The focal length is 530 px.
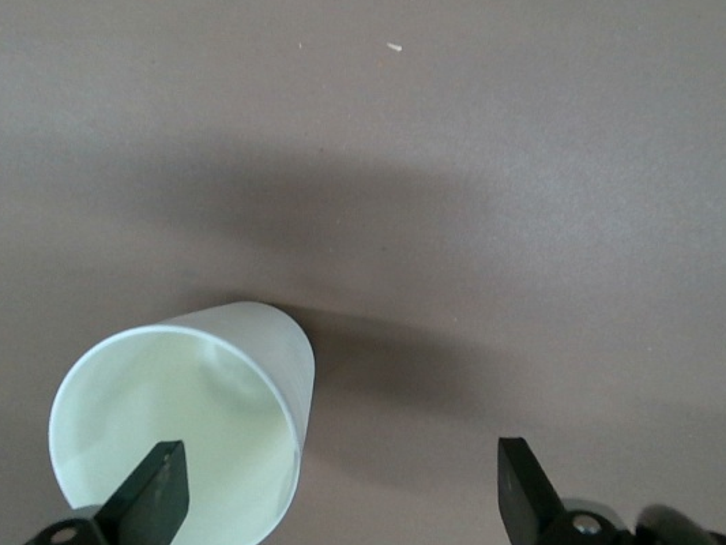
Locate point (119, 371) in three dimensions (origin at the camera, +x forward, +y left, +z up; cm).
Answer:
(18.5, 8.4, -3.4)

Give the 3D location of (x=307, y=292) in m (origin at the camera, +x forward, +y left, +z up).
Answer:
(0.230, 0.024, -0.008)

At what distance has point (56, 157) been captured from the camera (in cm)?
23.6

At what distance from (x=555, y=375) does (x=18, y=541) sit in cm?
26.8

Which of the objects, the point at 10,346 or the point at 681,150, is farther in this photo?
the point at 10,346

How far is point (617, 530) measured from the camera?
0.336 ft

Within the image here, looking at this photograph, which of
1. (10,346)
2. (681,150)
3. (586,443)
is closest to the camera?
(681,150)

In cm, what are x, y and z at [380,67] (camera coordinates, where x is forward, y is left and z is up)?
(21.3, -0.7, 8.4)

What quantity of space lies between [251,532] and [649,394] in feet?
0.542

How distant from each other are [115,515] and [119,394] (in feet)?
0.265

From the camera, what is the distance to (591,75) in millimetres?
204

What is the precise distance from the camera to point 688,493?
0.725ft

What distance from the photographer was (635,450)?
0.221 meters

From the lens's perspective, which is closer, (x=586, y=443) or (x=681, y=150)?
(x=681, y=150)

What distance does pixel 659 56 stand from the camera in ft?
0.655

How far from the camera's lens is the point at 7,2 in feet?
0.751

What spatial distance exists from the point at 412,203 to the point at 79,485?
0.504 feet

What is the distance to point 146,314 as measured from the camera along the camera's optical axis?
0.241 metres

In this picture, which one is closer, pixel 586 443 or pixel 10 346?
pixel 586 443

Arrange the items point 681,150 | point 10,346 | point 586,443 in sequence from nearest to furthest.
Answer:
point 681,150, point 586,443, point 10,346

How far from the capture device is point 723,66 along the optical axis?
7.76 inches

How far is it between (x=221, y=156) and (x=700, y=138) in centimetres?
19.6

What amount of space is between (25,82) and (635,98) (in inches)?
10.25
